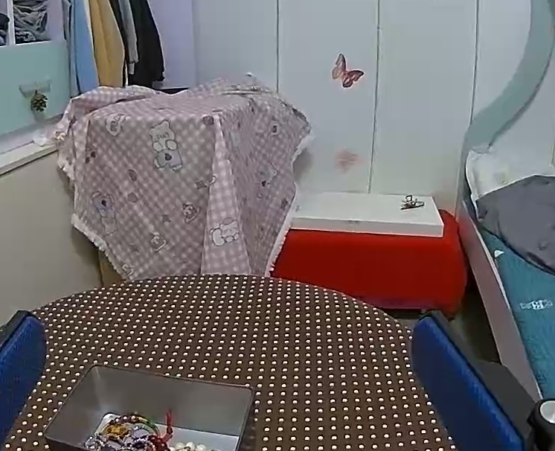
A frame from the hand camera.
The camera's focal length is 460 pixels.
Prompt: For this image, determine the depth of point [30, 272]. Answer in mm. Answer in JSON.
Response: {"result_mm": 1081}

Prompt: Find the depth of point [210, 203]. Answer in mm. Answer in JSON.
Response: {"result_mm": 1149}

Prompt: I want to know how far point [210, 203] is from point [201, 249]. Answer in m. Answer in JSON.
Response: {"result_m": 0.149}

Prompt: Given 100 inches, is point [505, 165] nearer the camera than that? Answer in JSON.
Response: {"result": true}

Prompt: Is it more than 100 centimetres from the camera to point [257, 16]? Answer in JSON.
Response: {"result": true}

